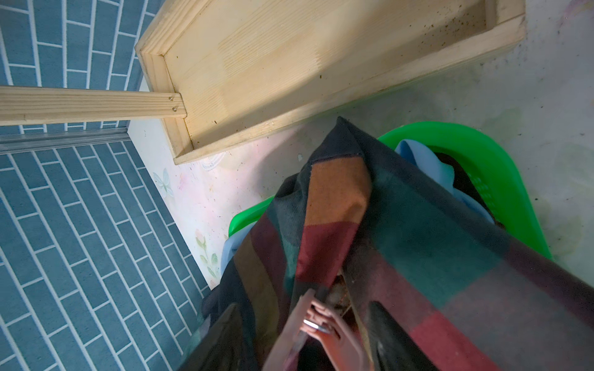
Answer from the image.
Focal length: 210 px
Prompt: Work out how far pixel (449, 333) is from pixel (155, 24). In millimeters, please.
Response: 562 mm

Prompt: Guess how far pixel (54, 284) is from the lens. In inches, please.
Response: 20.2 in

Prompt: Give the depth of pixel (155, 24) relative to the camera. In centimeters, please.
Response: 38.1 cm

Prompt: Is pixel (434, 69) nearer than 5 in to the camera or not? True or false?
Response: false

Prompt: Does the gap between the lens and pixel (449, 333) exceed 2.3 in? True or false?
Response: true

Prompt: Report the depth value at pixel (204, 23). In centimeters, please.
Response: 37.5 cm

